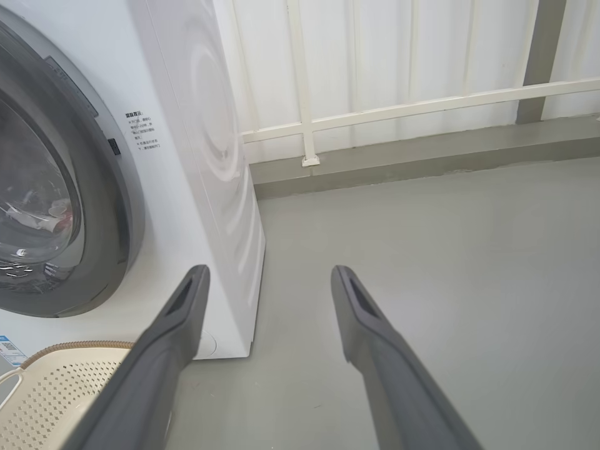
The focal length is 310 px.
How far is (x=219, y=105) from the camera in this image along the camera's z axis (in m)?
0.621

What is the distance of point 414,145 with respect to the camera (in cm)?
142.1

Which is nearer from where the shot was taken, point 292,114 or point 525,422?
point 525,422

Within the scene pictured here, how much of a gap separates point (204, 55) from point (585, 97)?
1581 millimetres

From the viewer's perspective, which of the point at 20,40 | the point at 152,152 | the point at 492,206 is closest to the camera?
the point at 20,40

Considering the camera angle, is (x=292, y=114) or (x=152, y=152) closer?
(x=152, y=152)

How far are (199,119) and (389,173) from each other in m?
0.950

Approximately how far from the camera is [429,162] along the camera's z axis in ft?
4.167

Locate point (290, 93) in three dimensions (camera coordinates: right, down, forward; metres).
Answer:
(-0.046, -0.544, 1.322)

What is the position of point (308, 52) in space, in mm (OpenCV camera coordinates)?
(27, -665, 1250)

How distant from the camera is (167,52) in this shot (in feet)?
1.278

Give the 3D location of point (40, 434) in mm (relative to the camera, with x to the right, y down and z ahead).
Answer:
(-497, 404, 487)

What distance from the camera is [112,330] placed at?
55.5cm

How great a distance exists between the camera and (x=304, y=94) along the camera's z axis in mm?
1253

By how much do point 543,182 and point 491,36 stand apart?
1.821 ft

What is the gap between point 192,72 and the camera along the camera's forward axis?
478mm

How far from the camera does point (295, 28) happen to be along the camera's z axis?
44.41 inches

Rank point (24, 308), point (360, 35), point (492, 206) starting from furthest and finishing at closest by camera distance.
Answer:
1. point (360, 35)
2. point (492, 206)
3. point (24, 308)

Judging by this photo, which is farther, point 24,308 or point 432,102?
point 432,102

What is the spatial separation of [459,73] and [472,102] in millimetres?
121

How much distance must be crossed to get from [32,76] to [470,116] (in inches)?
62.28

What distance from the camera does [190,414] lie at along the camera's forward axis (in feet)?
1.759

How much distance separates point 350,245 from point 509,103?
1.063 metres
